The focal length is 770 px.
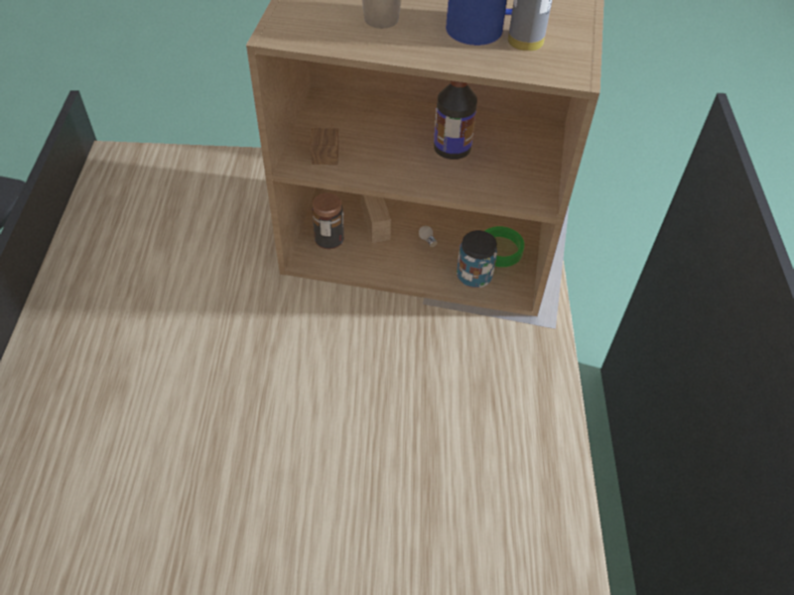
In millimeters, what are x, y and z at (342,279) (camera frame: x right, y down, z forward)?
(-109, -37, 1543)

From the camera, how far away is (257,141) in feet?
10.449

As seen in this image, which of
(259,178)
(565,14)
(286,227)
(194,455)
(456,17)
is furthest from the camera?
(259,178)

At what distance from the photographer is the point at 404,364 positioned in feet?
4.709

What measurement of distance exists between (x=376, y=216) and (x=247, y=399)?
458 mm

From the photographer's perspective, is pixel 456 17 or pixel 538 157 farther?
pixel 538 157

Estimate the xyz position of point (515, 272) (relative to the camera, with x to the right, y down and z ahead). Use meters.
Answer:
(0.243, -0.052, 1.566)

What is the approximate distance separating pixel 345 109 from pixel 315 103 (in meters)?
0.062

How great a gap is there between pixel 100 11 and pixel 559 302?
3182mm

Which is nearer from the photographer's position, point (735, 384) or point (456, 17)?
point (456, 17)

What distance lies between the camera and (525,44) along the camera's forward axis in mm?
1149

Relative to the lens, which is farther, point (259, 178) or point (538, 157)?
point (259, 178)

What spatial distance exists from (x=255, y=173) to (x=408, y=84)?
465 millimetres

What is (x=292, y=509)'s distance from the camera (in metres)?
1.253

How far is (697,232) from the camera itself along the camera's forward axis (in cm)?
174.1

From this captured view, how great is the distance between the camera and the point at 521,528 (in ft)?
4.077

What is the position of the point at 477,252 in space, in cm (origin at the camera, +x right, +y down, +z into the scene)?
(15.4, -8.6, 146.3)

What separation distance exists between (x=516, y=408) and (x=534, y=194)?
0.383 meters

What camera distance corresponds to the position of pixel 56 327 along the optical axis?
146.8 cm

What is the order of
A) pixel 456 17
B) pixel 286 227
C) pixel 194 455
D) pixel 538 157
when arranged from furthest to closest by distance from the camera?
1. pixel 286 227
2. pixel 538 157
3. pixel 194 455
4. pixel 456 17

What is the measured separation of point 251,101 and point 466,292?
2.150 m

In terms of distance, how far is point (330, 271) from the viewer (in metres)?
1.556

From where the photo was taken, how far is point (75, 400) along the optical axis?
137.0cm
